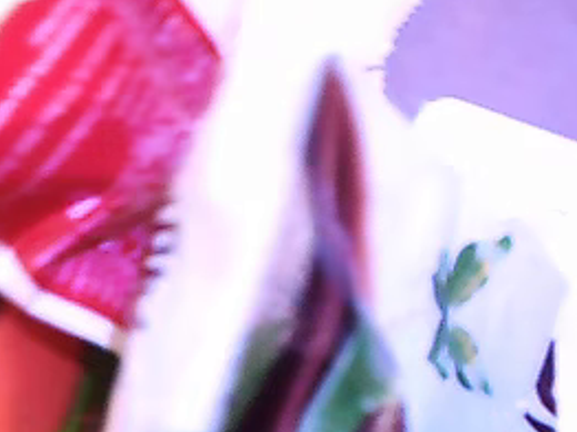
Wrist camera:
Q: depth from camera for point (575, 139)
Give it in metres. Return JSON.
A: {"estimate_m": 0.196}
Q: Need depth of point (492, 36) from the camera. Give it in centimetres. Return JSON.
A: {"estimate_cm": 19.9}
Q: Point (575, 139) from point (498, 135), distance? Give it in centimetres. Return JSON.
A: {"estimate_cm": 1.5}
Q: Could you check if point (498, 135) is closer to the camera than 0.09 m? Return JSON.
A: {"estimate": false}
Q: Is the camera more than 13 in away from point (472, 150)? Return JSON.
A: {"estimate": false}
